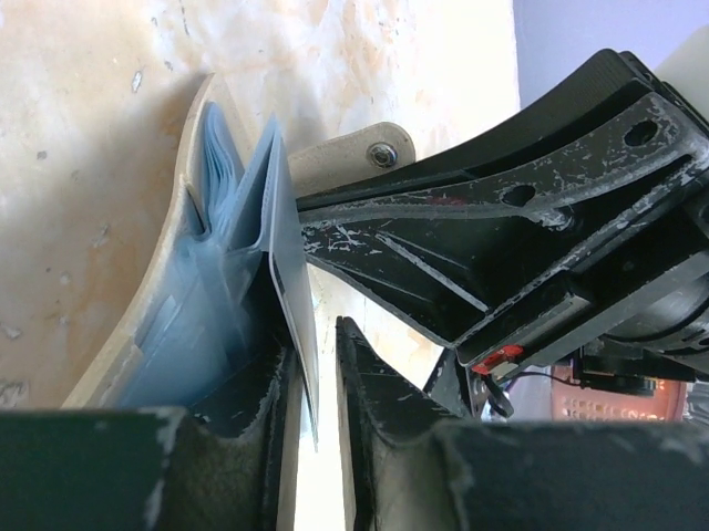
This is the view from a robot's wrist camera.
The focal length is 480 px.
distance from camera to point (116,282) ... 12 centimeters
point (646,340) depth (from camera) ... 18 centimeters
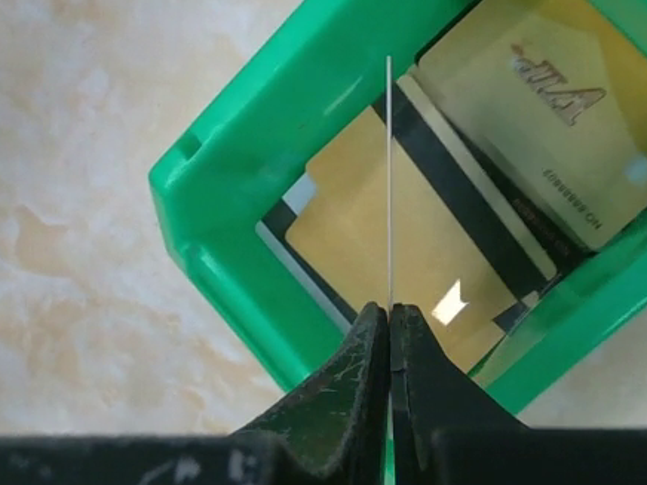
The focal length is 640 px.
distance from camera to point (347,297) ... 24 centimeters
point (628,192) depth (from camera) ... 19 centimeters
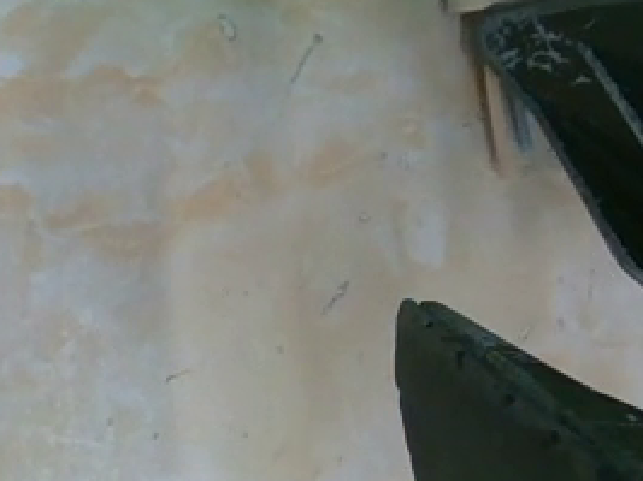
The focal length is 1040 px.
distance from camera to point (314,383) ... 25 centimeters
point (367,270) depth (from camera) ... 26 centimeters
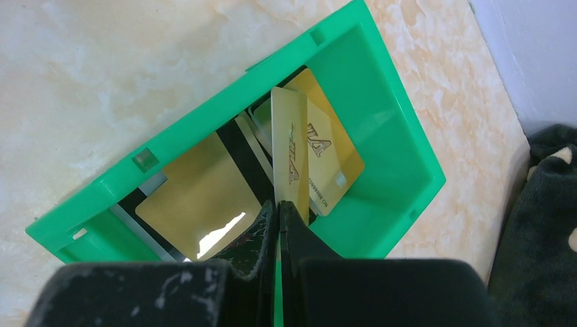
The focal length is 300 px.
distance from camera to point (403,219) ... 17 centimeters
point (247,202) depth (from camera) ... 19 centimeters
